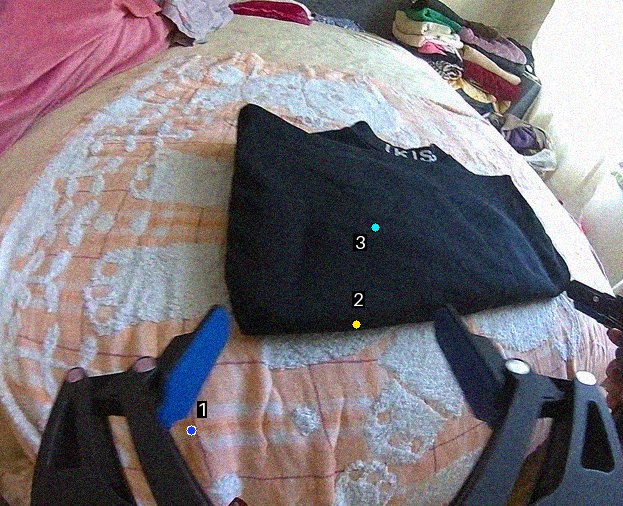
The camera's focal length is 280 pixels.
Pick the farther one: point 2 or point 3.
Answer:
point 3
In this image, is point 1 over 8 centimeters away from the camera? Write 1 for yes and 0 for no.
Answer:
1
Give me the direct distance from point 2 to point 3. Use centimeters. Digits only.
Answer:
8.0
